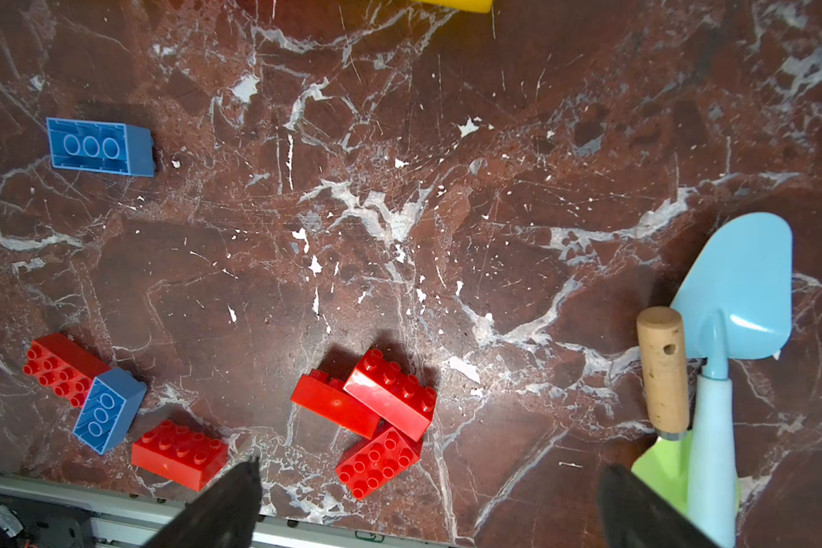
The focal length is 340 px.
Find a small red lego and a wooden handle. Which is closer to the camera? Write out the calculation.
Small red lego: at (320, 393), depth ≈ 24.5 cm
Wooden handle: at (658, 322), depth ≈ 19.6 cm
Compare the depths: 19.6 < 24.5
Closer to the camera: wooden handle
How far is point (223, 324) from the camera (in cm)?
28.1
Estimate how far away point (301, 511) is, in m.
0.308
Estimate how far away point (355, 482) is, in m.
0.270
